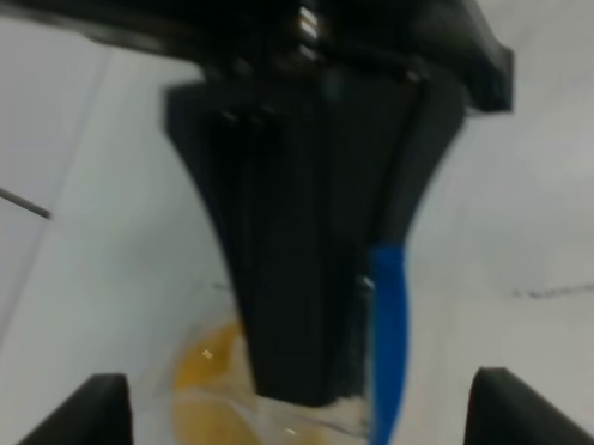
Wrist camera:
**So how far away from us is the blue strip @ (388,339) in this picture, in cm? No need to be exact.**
17 cm.

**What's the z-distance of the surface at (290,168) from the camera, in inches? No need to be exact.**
6 in.

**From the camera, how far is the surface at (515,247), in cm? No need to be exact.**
39 cm.

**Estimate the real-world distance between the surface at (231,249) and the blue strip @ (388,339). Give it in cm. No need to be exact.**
4 cm.

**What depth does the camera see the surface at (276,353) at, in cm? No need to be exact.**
17 cm.

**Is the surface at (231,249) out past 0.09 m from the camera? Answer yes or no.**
Yes.

